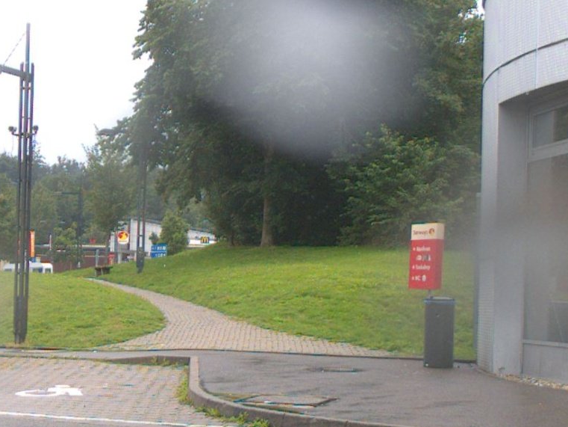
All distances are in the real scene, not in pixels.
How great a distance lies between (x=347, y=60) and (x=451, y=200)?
6.03 metres

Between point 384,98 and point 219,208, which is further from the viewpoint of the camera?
point 219,208

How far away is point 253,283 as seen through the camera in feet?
108

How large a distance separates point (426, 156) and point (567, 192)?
78.1 feet

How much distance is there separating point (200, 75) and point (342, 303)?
15704 mm

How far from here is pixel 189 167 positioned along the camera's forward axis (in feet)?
161

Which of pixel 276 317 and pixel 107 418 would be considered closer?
pixel 107 418

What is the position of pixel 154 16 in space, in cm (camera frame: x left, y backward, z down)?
(468, -4378, -681)

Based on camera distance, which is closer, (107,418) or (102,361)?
(107,418)

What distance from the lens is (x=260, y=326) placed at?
25.0 meters

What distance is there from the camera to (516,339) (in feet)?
57.0

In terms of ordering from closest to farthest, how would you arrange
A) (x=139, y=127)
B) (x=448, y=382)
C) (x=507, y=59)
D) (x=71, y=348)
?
(x=448, y=382), (x=507, y=59), (x=71, y=348), (x=139, y=127)

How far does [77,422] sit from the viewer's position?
12.3 meters

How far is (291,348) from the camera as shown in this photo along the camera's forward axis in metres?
20.2

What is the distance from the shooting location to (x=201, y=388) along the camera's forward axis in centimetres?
1404

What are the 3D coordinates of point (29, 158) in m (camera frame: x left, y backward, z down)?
(4.89, -22.95, -1.02)

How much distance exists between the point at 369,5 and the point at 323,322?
19804mm

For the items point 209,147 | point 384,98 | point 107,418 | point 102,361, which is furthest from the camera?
point 209,147

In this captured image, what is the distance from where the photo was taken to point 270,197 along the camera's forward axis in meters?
46.7

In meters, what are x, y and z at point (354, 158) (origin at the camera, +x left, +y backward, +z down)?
(-2.46, -44.08, -1.88)

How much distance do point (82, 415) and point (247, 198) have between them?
3718cm

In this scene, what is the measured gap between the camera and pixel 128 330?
78.0 ft

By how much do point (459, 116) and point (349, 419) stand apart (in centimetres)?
3509
